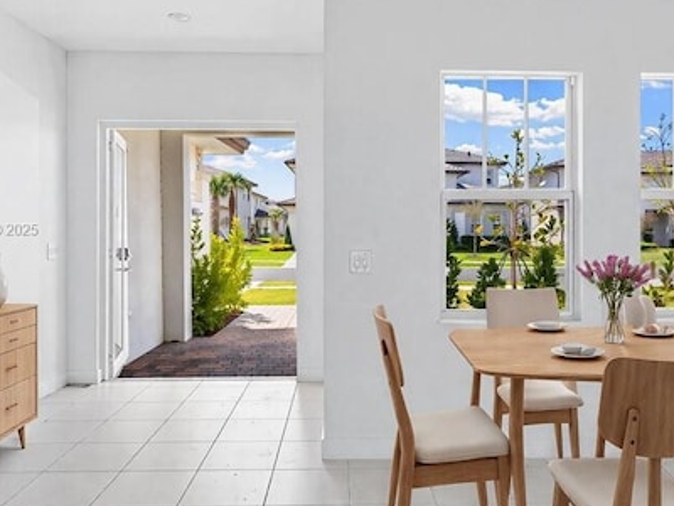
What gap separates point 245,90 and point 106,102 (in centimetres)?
112

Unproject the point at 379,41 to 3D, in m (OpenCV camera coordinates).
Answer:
(0.25, -1.20, 3.54)

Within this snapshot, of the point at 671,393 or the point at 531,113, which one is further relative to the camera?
the point at 531,113

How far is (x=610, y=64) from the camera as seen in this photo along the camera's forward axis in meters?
3.57

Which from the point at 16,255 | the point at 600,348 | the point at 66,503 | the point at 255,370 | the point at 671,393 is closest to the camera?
the point at 671,393

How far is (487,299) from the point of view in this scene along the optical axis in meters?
3.19

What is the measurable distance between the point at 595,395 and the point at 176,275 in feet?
16.6

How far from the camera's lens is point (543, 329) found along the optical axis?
287 centimetres

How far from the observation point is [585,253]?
142 inches

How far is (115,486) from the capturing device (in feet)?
10.6

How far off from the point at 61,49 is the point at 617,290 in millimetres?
4542

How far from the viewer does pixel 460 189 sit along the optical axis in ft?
12.1

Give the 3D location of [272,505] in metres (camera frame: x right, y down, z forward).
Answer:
(-0.30, 1.16, 2.98)

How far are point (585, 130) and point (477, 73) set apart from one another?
707mm

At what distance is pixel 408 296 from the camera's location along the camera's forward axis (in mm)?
3601

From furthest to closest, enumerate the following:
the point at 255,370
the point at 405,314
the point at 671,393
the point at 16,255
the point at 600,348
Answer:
the point at 255,370, the point at 16,255, the point at 405,314, the point at 600,348, the point at 671,393

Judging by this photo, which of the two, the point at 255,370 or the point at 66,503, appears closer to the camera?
the point at 66,503

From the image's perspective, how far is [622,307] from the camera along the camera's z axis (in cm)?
281

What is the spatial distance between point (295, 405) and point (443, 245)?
1.76 meters

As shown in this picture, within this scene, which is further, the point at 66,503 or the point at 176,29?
the point at 176,29

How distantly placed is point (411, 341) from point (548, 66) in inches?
69.5

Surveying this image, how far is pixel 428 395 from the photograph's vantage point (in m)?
3.63

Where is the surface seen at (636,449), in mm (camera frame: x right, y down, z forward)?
(816, 534, 1713)
